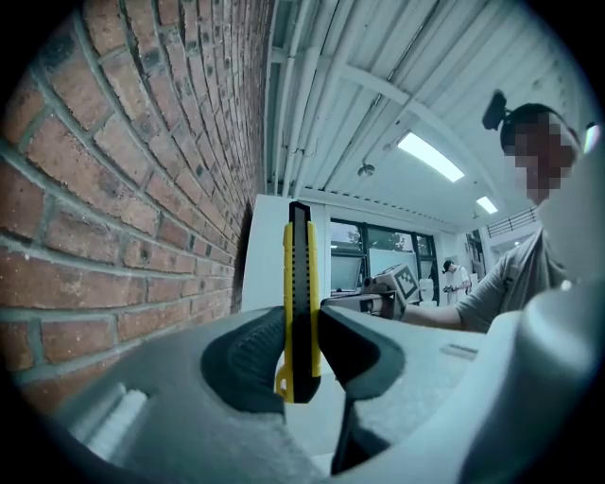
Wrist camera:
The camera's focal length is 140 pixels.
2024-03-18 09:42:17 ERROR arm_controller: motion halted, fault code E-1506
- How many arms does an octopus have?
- An octopus has eight arms.
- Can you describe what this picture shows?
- A wide-angle view from a gripper shows a yellow and black utility knife between its dark jaws, with a brick wall on the left and people in a bright room on the right.
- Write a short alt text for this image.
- Fisheye view of a gripper holding a yellow and black utility knife beside a brick wall.
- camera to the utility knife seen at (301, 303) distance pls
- around 4.0 inches
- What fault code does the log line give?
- E-1506
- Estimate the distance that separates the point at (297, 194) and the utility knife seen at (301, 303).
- around 76.9 inches
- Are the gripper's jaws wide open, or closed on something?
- Closed on something
